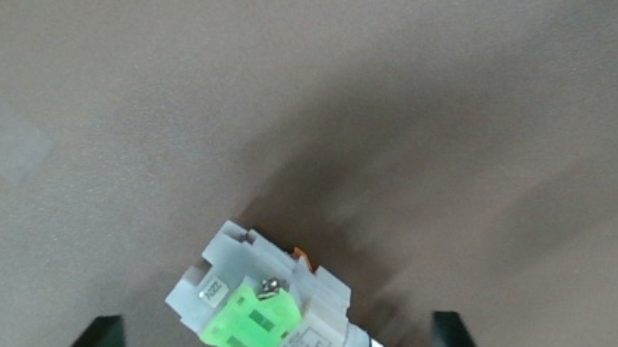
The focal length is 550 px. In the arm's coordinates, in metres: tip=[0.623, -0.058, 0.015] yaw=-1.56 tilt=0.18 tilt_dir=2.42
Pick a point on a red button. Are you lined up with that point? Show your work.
Red button: at (297, 340)
Going straight down, the gripper lands at: (282, 328)
Offset right in the image ~ 0.005 m
Offset up in the image ~ -0.002 m
Image right, in the arm's axes = (cos(yaw), sin(yaw)) = (cos(-1.56), sin(-1.56)) = (0.011, -1.000)
Image up, in the arm's axes = (-sin(yaw), cos(yaw)) = (1.000, 0.011)
Move = offset right * image right + offset up * image up = 0.005 * (0.011, -1.000) + (-0.002) * (1.000, 0.011) = (-0.002, -0.005) m
New position = tip + move = (0.623, -0.058) + (-0.002, -0.005) = (0.621, -0.063) m
Length of the move = sqrt((-0.002)**2 + (-0.005)**2) = 0.005 m
Lined up (within 0.02 m)? 0.005 < 0.02, so yes
